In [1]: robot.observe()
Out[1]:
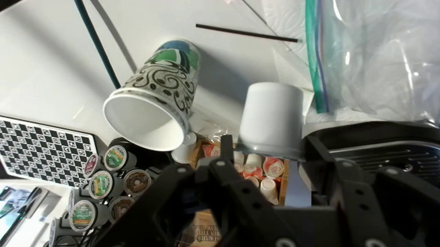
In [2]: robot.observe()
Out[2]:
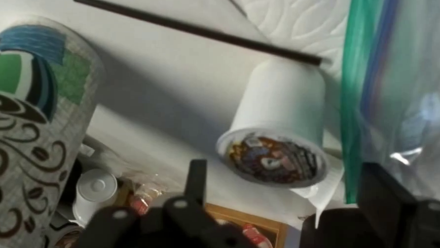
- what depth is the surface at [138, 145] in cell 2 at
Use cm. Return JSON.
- {"result_cm": 29.2}
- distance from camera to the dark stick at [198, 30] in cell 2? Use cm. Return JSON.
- {"result_cm": 17.0}
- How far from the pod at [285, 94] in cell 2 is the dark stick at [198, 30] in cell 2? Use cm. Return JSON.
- {"result_cm": 5.1}
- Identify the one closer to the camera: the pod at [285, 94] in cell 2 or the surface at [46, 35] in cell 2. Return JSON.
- {"result": "pod at [285, 94] in cell 2"}
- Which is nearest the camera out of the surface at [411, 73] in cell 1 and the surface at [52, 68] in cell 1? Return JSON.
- {"result": "surface at [411, 73] in cell 1"}
